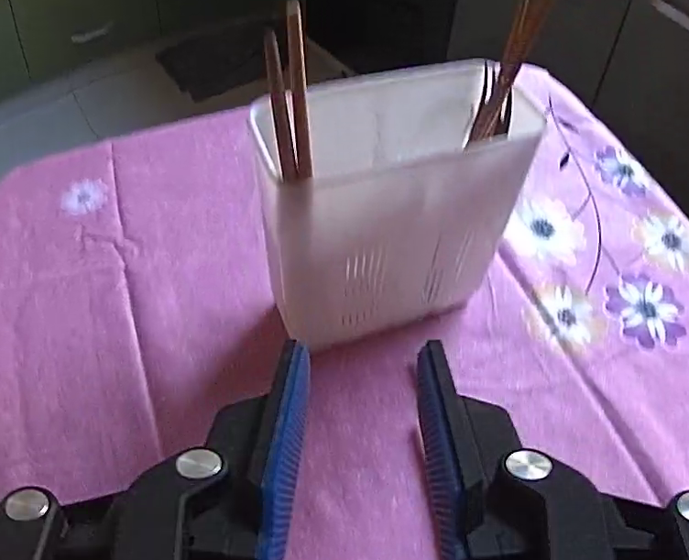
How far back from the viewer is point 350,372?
0.35 meters

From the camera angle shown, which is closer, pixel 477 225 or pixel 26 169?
pixel 477 225

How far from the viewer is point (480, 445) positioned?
9.4 centimetres

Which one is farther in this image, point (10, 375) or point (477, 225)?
point (10, 375)

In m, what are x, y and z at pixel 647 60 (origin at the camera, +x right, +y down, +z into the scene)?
(0.529, -0.370, 0.825)

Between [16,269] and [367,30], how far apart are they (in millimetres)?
1327

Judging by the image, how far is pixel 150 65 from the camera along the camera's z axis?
5.800ft

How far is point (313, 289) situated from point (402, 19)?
4.063 ft

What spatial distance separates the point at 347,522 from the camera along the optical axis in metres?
0.30

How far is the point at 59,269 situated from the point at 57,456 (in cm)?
14.7

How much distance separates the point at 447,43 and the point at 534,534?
1.32 metres

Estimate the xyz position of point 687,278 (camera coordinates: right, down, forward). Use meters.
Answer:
(0.285, 0.005, 0.408)

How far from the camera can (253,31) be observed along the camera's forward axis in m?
1.85

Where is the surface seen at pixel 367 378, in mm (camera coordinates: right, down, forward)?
(14, 63, 352)

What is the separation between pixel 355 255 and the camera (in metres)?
0.29

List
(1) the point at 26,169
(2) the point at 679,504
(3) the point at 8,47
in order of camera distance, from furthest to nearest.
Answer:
(3) the point at 8,47, (1) the point at 26,169, (2) the point at 679,504

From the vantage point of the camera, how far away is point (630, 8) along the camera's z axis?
79.4cm

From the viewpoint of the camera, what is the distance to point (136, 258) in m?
0.40

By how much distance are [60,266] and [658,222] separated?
498mm

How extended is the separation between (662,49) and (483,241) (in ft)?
2.43

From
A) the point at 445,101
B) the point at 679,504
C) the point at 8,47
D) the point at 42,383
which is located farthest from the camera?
the point at 8,47

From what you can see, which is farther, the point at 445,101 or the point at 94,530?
the point at 445,101

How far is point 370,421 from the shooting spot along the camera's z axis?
336mm
